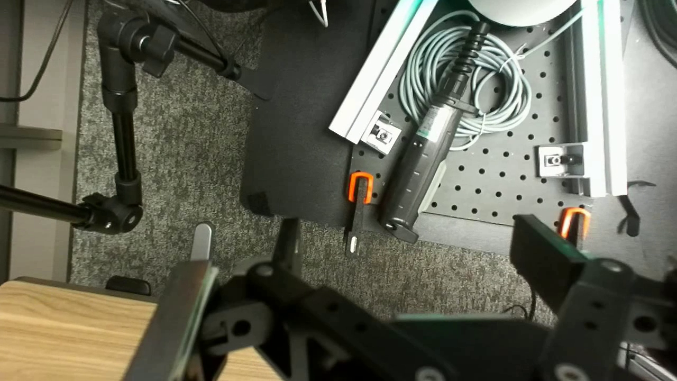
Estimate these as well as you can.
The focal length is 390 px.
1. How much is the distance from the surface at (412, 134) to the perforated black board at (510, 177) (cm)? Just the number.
13.3
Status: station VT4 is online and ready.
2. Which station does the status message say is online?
Station VT4
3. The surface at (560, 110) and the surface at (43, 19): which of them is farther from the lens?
surface at (43, 19)
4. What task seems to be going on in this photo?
The gripper seems to be held above a dark work surface with a handheld tool and a coiled cable, but the exact task isn't clear.
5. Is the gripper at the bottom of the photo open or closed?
It looks open
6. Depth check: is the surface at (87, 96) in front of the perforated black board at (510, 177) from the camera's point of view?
nope
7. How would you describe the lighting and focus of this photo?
The scene is fairly well lit, with overexposed bright white areas near the top and a slightly soft focus.
